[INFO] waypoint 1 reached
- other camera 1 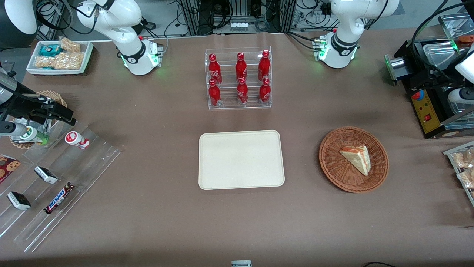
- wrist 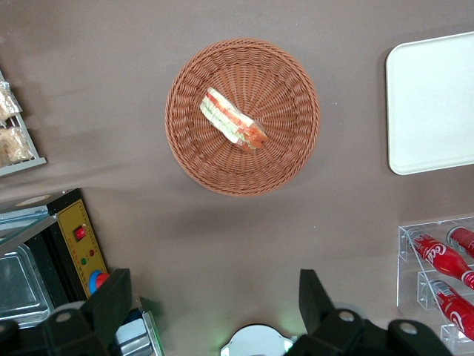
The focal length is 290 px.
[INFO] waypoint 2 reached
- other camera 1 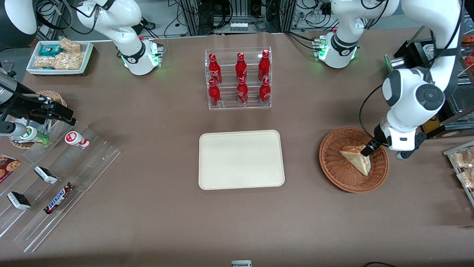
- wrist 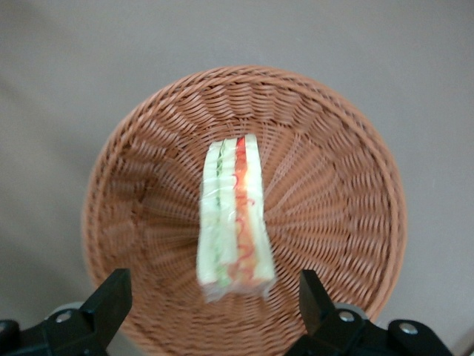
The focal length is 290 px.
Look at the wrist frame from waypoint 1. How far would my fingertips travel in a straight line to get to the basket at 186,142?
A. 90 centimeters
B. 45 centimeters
B. 45 centimeters

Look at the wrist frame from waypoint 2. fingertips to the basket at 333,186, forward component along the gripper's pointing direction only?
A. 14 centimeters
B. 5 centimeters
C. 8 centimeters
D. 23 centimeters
A. 14 centimeters

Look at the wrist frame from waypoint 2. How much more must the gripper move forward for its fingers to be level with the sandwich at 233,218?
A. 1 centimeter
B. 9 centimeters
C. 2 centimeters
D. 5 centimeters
D. 5 centimeters

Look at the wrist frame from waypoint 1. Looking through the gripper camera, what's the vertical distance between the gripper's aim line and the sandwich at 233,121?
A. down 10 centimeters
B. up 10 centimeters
B. up 10 centimeters

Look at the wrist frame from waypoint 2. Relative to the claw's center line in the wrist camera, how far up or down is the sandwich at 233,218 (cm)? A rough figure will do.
Up 2 centimeters

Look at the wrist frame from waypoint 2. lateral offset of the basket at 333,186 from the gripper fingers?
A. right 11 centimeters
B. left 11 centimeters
A. right 11 centimeters

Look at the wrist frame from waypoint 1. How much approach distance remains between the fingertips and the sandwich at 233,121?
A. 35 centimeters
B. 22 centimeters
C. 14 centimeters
A. 35 centimeters

